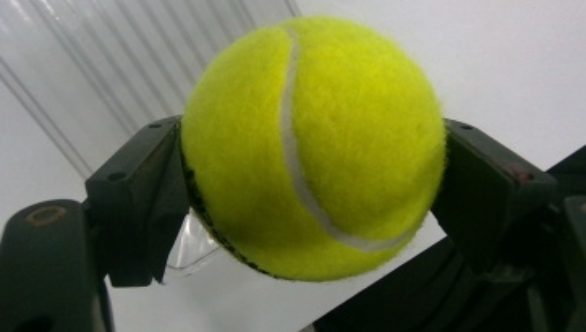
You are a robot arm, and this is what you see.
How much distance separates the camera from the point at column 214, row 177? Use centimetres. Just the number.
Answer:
8.2
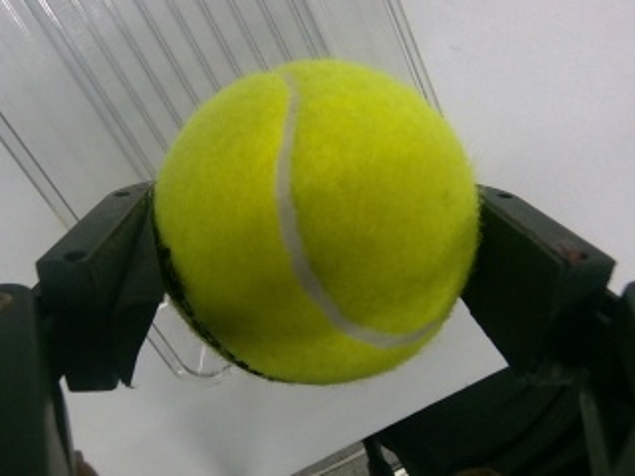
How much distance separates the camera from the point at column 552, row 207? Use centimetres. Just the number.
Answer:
21.5
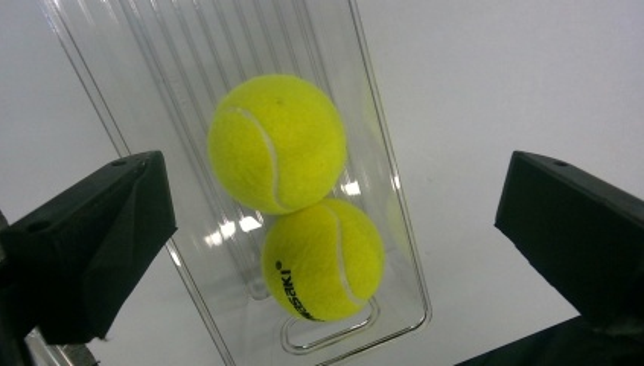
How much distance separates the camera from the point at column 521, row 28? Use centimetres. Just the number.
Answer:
20.9
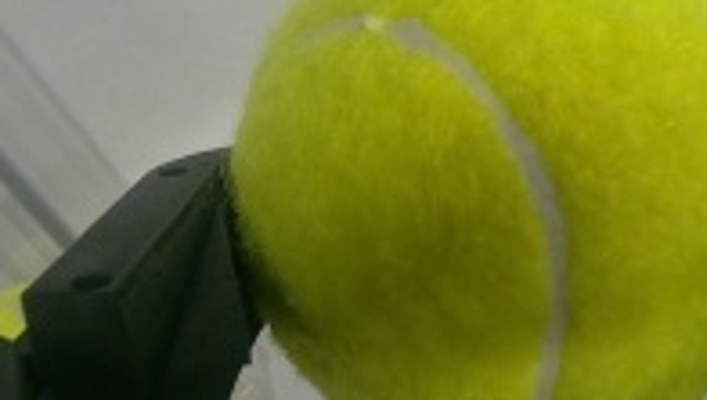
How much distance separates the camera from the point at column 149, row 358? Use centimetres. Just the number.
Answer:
8.0
